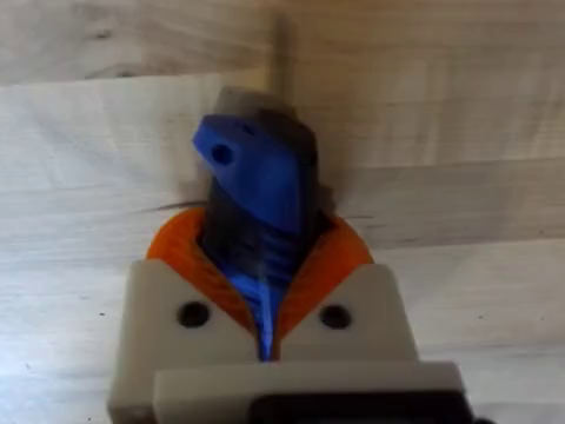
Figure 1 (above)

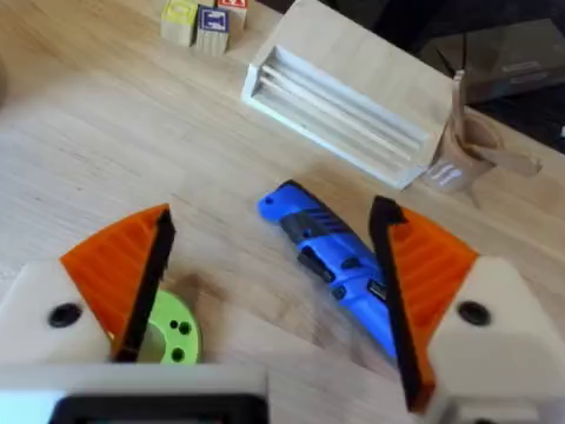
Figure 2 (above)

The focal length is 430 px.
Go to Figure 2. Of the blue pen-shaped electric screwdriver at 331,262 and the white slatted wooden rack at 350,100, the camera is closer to the blue pen-shaped electric screwdriver.
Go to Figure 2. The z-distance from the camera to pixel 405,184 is 43.6 centimeters.
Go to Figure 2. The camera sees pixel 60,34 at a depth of 42.3 centimeters.
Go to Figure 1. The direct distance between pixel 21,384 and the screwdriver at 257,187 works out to 21.2 centimeters.
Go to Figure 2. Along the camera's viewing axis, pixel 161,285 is 35.0 centimeters out.
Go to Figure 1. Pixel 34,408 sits 27.7 centimeters from the camera.
